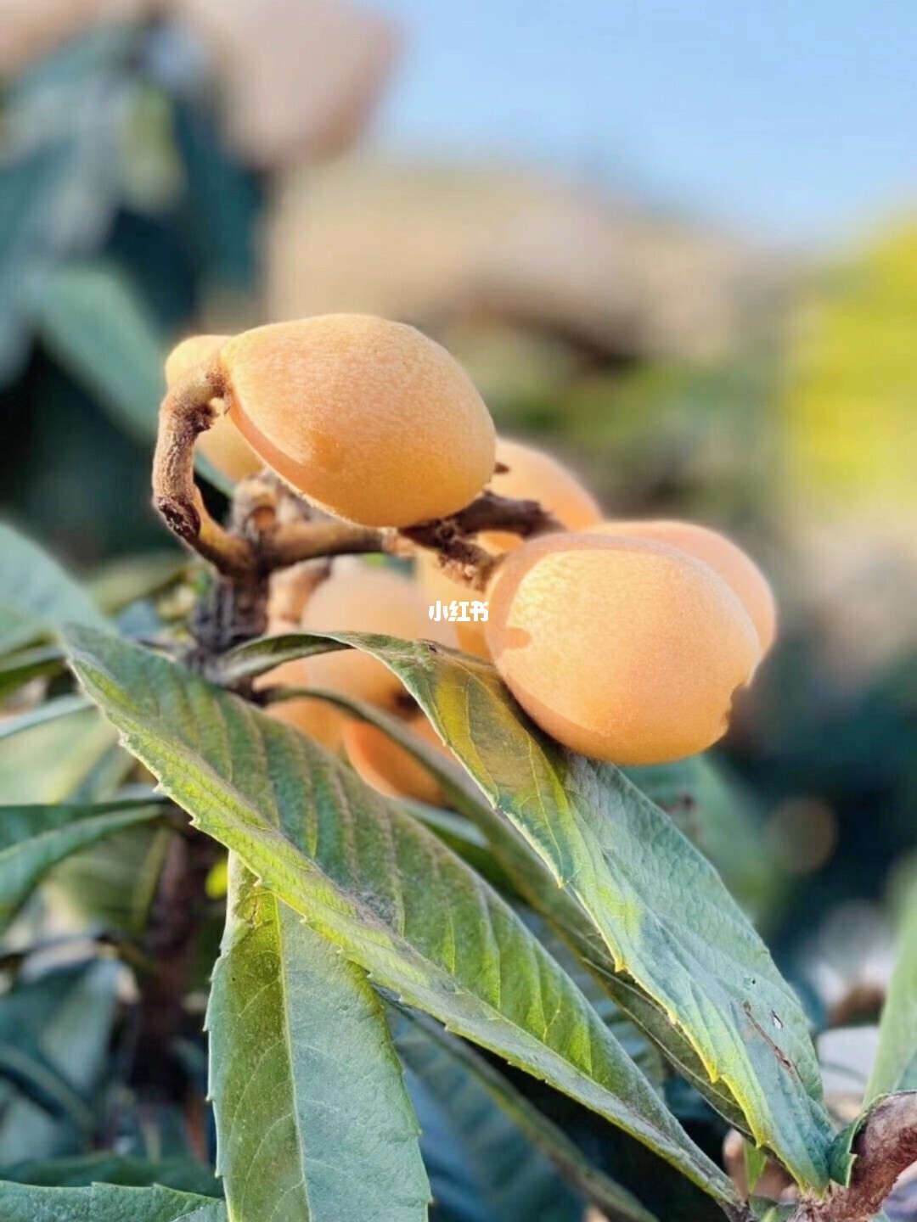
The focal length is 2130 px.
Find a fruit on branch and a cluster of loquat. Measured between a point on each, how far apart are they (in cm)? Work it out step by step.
Fruit on branch: at (361, 417), depth: about 30.0 cm
Cluster of loquat: at (548, 597), depth: about 30.3 cm
Difference in the image plane: about 3.7 cm
Depth difference = 30.3 - 30.0 = 0.3 cm
Straight-line distance = sqrt(difference in the image plane^2 + depth difference^2) = sqrt(3.7^2 + 0.3^2) = 3.7 cm
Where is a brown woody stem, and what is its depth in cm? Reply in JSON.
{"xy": [292, 528], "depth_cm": 34.3}
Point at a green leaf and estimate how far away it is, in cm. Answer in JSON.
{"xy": [374, 883], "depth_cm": 30.5}
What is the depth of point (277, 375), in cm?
30.0
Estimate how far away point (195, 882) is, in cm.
39.7
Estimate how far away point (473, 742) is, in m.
0.292
